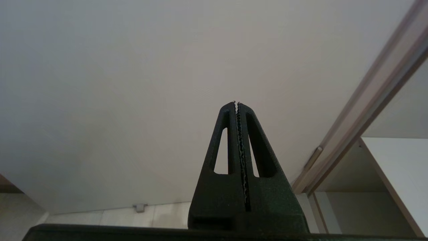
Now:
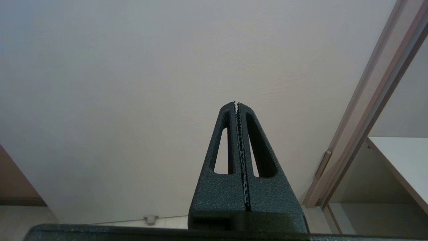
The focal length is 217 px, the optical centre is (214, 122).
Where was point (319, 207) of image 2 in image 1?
[305, 193]
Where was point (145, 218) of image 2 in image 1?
[134, 206]
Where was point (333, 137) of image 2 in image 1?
[326, 135]
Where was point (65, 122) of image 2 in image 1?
[37, 124]
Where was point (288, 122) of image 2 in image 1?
[281, 122]
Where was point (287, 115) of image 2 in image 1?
[281, 116]
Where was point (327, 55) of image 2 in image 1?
[331, 59]
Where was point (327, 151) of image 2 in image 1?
[318, 147]
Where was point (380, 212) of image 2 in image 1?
[361, 199]
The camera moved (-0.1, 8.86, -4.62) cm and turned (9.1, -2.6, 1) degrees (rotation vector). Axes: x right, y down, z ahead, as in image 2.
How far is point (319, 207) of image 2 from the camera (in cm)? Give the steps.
Same point in image 1: (305, 193)
Lens distortion: small
With the camera's turn undone = (305, 193) rotated by (-9.1, 2.6, -1) degrees = (325, 234)
Disparity in y = 234 − 207 = 27 px
Pixels from centre = 234 − 122 = 112 px
Depth = (focal length × move down − pixels from centre × move ahead) ÷ disparity = (217 × 8.86 − 112 × (-4.62)) ÷ 27 = (1922.62 − (-517.44)) ÷ 27 = 2440.06 ÷ 27 = 90.4 cm
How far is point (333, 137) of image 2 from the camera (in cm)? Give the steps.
Same point in image 1: (326, 135)
Lens distortion: small
With the camera's turn undone = (326, 135) rotated by (-9.1, 2.6, -1) degrees = (342, 169)
Disparity in y = 169 − 137 = 32 px
Pixels from centre = 169 − 122 = 47 px
Depth = (focal length × move down − pixels from centre × move ahead) ÷ disparity = (217 × 8.86 − 47 × (-4.62)) ÷ 32 = (1922.62 − (-217.14)) ÷ 32 = 2139.76 ÷ 32 = 66.9 cm
